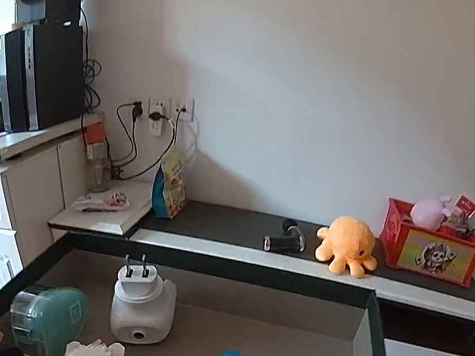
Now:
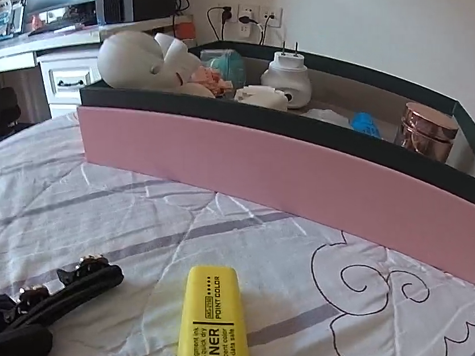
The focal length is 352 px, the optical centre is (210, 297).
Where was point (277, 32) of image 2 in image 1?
[189, 127]
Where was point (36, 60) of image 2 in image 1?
out of view
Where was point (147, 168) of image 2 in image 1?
out of view
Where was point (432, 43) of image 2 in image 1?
[355, 119]
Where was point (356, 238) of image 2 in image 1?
out of view
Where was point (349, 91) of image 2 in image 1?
[227, 296]
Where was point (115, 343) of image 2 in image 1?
out of view
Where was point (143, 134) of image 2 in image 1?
out of view
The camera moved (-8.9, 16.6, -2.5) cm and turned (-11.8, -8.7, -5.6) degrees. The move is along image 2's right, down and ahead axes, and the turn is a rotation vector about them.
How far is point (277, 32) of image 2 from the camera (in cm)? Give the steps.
Same point in image 1: (189, 127)
Lens distortion: too large to triangulate
Depth by eye: about 103.2 cm
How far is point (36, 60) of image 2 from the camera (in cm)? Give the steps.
Same point in image 1: out of view, so can't triangulate
Depth by eye: about 91.3 cm
